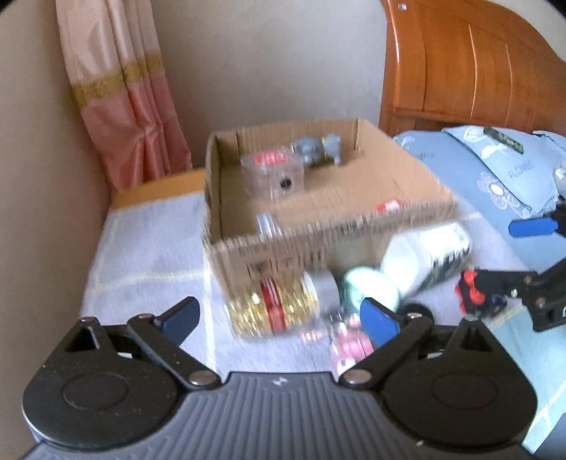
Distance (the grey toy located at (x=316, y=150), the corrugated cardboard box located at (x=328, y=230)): 19.9cm
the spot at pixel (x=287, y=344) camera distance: 21.3cm
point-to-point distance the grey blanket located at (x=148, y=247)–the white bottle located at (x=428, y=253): 30.1cm
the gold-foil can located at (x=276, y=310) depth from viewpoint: 19.5cm
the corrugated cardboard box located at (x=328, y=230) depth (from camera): 20.5cm
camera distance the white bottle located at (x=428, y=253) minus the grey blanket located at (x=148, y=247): -9.6cm
